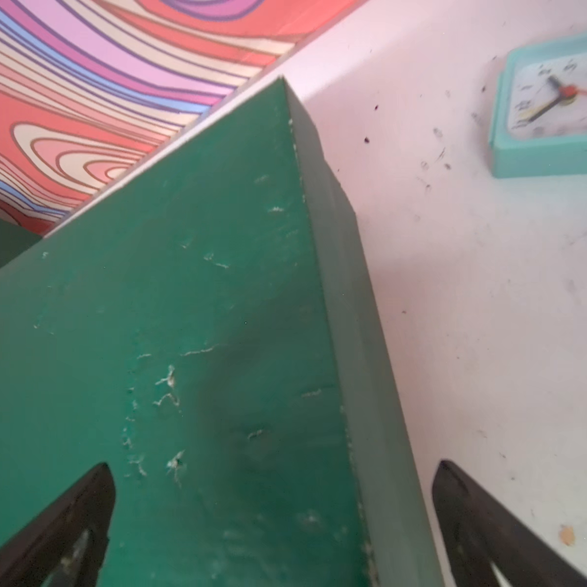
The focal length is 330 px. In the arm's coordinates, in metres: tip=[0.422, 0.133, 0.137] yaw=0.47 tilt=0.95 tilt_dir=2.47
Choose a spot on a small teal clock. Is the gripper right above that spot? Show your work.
Small teal clock: pixel (568, 106)
Spot straight below the gripper: (287, 478)
Error right in the picture: about 0.119 m
Error up in the picture: about 0.159 m
Picture right, in the arm's axes = (cos(yaw), sin(yaw)) = (cos(0.47), sin(0.47)) = (0.892, 0.453)
Picture up, in the arm's axes = (-sin(yaw), cos(yaw)) = (-0.453, 0.892)
Move = error right * picture right + error up * picture up = 0.119 * (0.892, 0.453) + 0.159 * (-0.453, 0.892) = (0.034, 0.196) m
New position = tip + move = (0.422, 0.133) + (0.034, 0.196) = (0.456, 0.329) m
Length of the move = sqrt(0.034^2 + 0.196^2) = 0.199 m
Lined up (within 0.02 m)? 0.199 >= 0.02, so no
